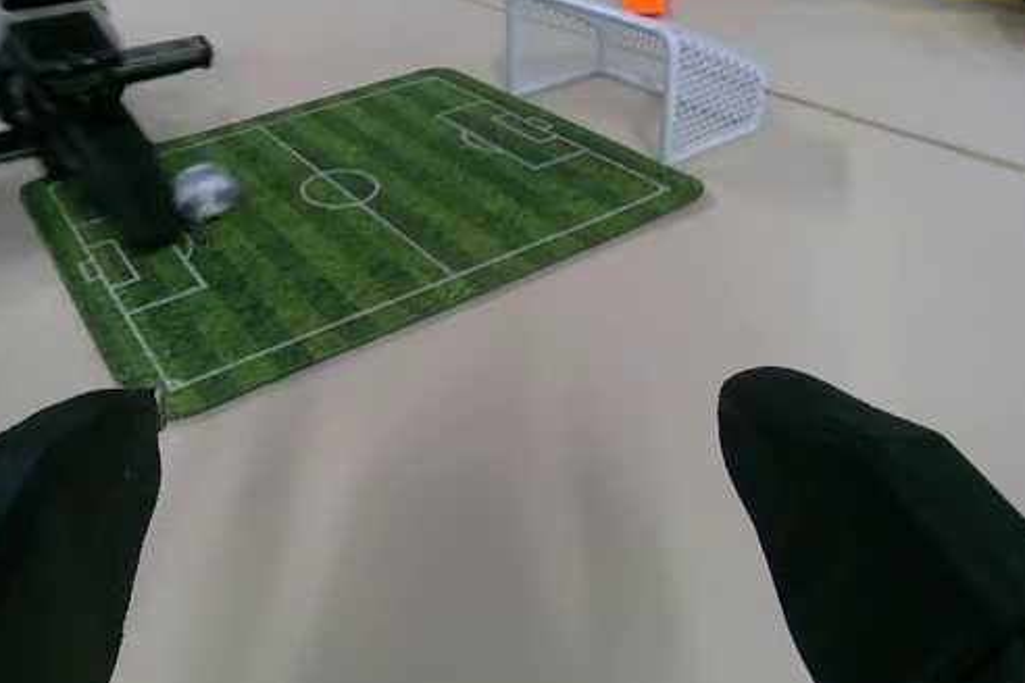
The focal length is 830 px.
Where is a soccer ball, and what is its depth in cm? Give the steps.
Position in the image: (207, 190)
Edges: (192, 167), (217, 216)
Apparent size = √((217 - 192)² + (216 - 167)²) = 55 px
Physical size ≈ 2.4 cm
Distance from the camera = focal length · physical size / apparent size = 830 · 2.4 / 55 = 36.2 cm
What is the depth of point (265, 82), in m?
0.462
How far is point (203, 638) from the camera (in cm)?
18.1
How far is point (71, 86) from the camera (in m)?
0.332
